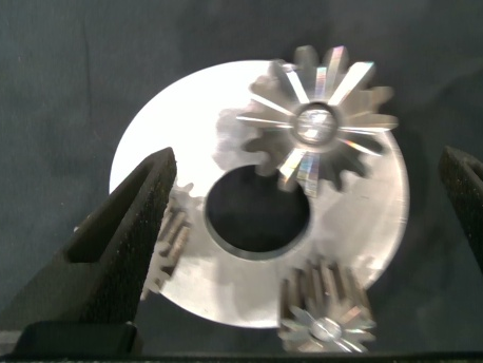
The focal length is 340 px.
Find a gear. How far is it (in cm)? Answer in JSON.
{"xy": [319, 121], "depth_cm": 11.4}
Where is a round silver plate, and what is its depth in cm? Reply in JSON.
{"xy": [223, 285], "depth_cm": 17.3}
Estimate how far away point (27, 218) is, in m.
0.171
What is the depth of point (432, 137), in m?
0.152
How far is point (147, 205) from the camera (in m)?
0.099
